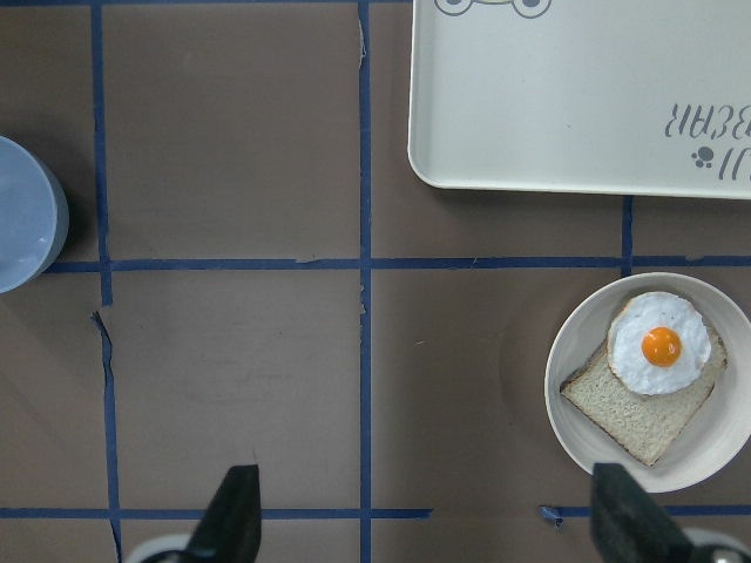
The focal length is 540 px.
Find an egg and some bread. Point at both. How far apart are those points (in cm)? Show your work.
Egg: pixel (658, 339), depth ~ 47.6 cm
Bread: pixel (645, 422), depth ~ 49.3 cm
Gap across the image ~ 7.7 cm
Depth gap = 49.3 - 47.6 = 1.7 cm
Total distance = sqrt(gap across the image**2 + depth gap**2) = sqrt(7.7**2 + 1.7**2) = 7.9 cm
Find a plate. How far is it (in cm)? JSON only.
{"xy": [716, 434], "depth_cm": 50.0}
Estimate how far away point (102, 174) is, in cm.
49.8
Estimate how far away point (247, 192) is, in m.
0.50
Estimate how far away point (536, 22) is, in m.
0.49
